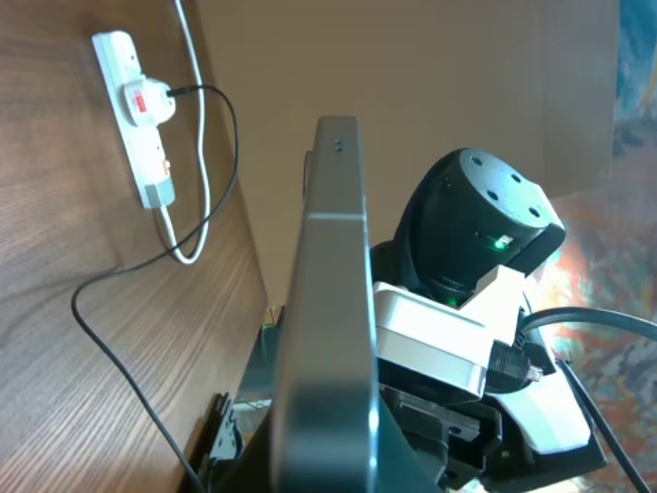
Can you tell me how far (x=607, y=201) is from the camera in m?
2.448

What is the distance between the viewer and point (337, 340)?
0.220ft

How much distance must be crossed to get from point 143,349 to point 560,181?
85.5 cm

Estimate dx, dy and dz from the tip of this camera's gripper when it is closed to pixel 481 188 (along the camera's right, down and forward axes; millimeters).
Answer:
(71, -61, 112)

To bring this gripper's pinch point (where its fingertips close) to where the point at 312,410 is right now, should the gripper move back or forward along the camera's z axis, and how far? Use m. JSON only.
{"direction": "back", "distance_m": 0.036}

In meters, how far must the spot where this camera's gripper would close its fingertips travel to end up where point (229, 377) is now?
0.708

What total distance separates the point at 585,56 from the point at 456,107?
0.830ft

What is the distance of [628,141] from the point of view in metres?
2.330

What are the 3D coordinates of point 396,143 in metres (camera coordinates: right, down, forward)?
(0.139, -0.212, 0.913)

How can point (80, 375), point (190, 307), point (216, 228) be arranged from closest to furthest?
point (80, 375), point (190, 307), point (216, 228)

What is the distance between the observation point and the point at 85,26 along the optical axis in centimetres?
47.3

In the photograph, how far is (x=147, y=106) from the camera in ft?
1.616

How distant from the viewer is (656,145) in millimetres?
2322

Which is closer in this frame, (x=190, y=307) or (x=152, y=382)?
(x=152, y=382)

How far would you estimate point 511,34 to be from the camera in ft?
2.716

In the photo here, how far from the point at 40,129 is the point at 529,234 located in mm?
404

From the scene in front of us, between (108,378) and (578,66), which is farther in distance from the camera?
(578,66)

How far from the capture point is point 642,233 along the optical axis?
97.89 inches

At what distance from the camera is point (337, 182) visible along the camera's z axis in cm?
10.3

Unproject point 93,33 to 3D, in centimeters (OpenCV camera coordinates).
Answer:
(-25.9, -23.5, 48.8)

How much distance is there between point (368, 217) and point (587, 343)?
8.172 feet

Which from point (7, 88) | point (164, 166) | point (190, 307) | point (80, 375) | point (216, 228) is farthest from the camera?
point (216, 228)

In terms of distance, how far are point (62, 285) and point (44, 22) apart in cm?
24.5

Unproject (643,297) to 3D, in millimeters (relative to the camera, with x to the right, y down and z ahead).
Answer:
(1893, 308, 2616)

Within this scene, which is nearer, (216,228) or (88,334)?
(88,334)

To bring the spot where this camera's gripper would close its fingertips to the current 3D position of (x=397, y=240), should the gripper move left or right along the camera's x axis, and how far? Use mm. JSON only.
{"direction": "right", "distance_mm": 38}

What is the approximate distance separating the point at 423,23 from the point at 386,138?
22.2 cm
